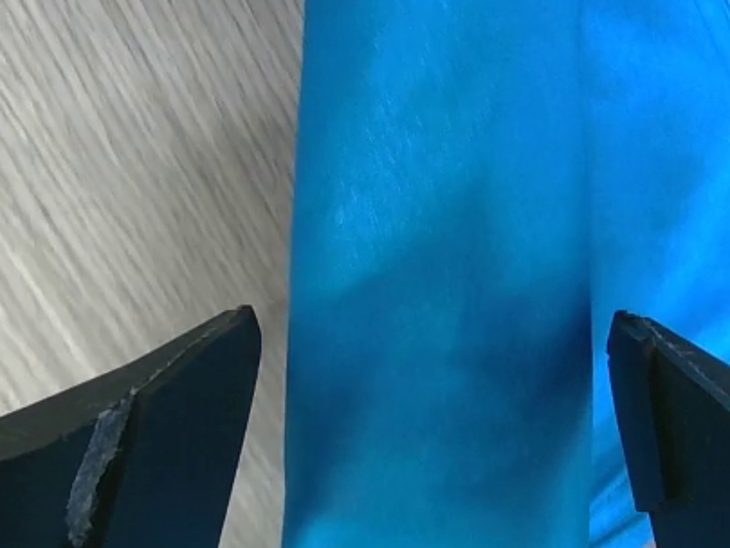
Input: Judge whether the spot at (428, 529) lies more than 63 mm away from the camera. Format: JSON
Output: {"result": true}
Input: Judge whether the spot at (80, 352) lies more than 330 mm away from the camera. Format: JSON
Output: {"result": false}
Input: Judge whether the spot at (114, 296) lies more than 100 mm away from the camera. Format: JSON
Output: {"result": true}
